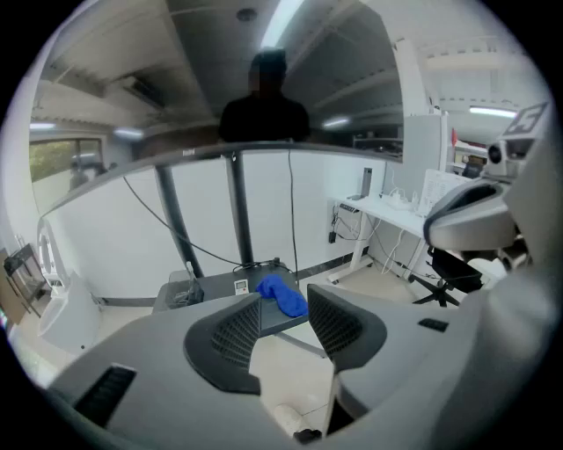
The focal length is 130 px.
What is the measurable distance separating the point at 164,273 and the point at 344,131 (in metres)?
1.24

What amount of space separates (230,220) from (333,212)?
0.80 meters

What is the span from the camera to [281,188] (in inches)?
32.67

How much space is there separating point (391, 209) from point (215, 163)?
3.490 ft

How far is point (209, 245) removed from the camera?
80.3cm

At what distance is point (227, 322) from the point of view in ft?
0.21

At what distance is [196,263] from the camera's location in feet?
1.39

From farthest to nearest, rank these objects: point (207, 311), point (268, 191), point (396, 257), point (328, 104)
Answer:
point (396, 257), point (268, 191), point (328, 104), point (207, 311)

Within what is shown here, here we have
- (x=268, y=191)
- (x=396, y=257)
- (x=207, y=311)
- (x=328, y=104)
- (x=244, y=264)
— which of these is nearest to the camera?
(x=207, y=311)

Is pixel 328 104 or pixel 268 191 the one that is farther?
pixel 268 191

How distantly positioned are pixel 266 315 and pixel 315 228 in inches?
32.80

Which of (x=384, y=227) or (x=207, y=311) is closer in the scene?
(x=207, y=311)

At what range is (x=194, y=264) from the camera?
417 millimetres

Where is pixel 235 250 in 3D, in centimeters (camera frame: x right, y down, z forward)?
(-32.2, 18.1, 87.8)

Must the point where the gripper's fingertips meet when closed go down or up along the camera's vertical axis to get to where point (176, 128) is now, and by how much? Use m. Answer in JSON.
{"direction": "up", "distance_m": 0.216}

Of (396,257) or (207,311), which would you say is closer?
(207,311)

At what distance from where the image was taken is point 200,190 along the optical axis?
0.66 m

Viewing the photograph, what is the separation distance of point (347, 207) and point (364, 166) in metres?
0.50

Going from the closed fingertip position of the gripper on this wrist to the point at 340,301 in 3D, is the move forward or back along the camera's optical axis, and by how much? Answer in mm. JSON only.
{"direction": "back", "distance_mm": 35}

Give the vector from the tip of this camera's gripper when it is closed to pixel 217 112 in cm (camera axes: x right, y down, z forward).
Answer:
(-11.6, -24.3, 6.1)

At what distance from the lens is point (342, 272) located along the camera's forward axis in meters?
1.24

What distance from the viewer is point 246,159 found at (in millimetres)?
696

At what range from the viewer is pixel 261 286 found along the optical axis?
14.65 inches

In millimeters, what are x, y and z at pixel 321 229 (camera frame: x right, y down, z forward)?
(333, 50, 1084)

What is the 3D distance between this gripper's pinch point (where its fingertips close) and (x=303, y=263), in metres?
1.11

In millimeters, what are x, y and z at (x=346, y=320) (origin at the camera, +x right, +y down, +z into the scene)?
(39, 59, 65)

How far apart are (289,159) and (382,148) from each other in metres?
0.56
